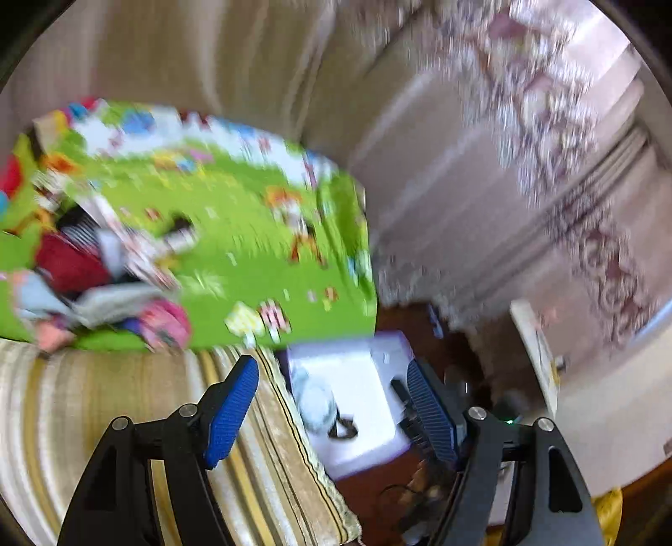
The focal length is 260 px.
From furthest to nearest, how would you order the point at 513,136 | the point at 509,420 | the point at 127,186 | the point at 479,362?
the point at 479,362, the point at 513,136, the point at 127,186, the point at 509,420

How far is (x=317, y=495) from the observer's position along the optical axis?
0.745 ft

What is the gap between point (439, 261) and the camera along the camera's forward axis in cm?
122.2

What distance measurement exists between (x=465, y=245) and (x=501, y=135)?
1.954 feet

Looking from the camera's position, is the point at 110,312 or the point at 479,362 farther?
the point at 479,362

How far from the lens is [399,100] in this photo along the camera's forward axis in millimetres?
553

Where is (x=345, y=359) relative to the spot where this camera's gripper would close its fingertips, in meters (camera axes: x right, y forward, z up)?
(0.034, 0.473, -0.130)

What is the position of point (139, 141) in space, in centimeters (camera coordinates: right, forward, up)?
(-50.1, 45.3, 39.0)

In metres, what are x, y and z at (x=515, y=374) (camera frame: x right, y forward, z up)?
(1.356, 1.481, -0.620)

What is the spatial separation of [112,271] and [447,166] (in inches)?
36.62

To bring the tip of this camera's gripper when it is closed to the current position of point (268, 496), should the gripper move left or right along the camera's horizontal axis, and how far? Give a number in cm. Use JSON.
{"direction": "left", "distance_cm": 6.4}

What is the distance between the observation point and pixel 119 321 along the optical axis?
10.14 inches

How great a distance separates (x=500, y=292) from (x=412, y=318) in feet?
2.192

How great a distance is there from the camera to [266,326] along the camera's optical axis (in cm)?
41.8

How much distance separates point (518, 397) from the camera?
0.565ft

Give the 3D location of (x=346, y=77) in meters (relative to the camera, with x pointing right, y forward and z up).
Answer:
(0.039, 0.506, 0.553)

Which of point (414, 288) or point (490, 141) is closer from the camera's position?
point (490, 141)

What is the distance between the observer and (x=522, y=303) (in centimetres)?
134.9

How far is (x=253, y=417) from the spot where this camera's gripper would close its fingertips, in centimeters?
18.7

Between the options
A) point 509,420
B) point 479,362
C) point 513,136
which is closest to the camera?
point 509,420

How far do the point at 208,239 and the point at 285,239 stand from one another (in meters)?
0.175

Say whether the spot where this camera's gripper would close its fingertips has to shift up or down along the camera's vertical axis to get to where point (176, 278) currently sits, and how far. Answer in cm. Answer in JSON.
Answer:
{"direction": "up", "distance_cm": 5.4}

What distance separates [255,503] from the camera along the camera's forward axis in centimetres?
18.5

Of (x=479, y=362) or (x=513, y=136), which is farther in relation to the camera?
(x=479, y=362)

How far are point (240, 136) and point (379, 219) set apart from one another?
58.4 centimetres

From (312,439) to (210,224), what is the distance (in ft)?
1.525

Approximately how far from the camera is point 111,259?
245 mm
